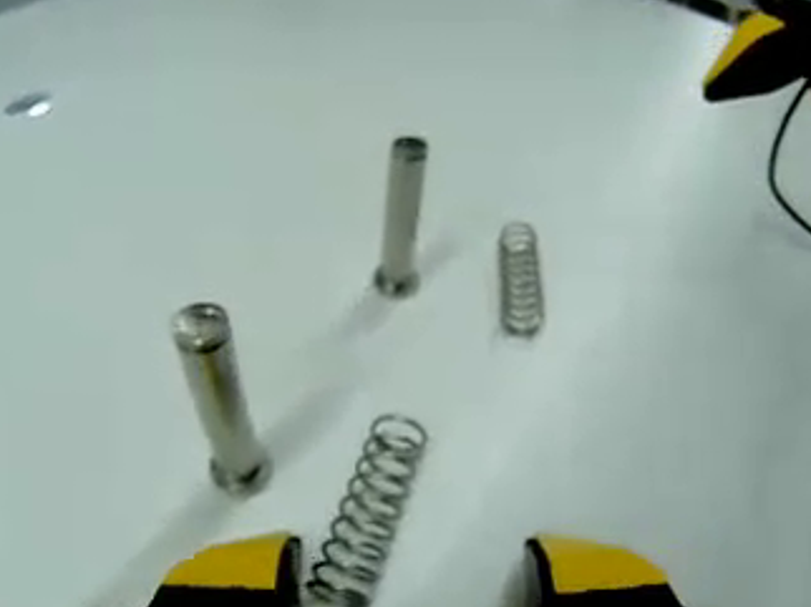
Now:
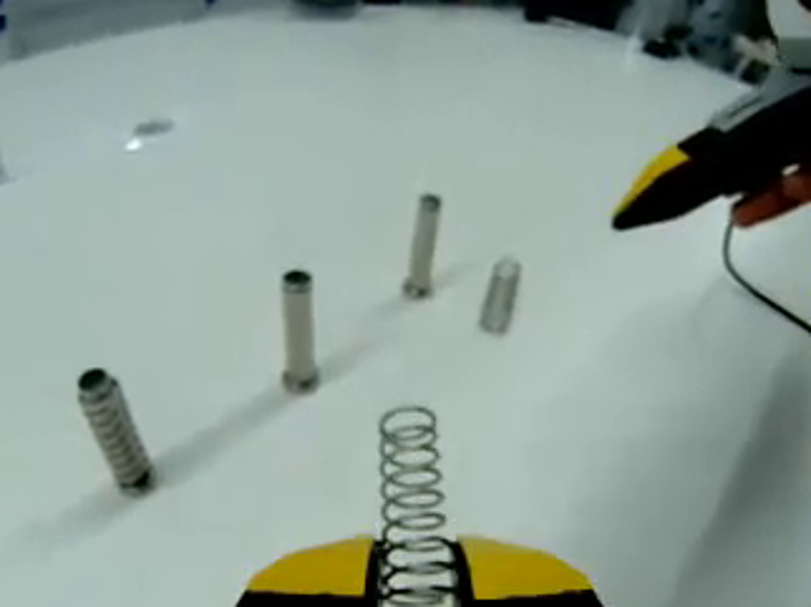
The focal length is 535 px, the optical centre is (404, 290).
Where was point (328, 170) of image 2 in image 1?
[251, 124]
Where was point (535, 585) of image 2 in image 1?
on the gripper
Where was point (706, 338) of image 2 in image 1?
[767, 302]
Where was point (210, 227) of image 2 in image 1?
[98, 224]
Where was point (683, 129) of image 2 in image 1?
[647, 53]
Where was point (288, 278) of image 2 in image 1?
[197, 314]
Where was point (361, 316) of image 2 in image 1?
[330, 335]
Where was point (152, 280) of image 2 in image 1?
[22, 317]
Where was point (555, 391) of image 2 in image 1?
[629, 413]
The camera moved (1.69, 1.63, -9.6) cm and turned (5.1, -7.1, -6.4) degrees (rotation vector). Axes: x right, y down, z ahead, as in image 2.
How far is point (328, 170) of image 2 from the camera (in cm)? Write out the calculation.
Same point in image 1: (251, 124)
Lens distortion: too large to triangulate
Depth by eye ≈ 41.0 cm
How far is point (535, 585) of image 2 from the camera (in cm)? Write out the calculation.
Same point in image 1: it moves with the camera, so can't triangulate
Depth by eye ≈ 8.1 cm
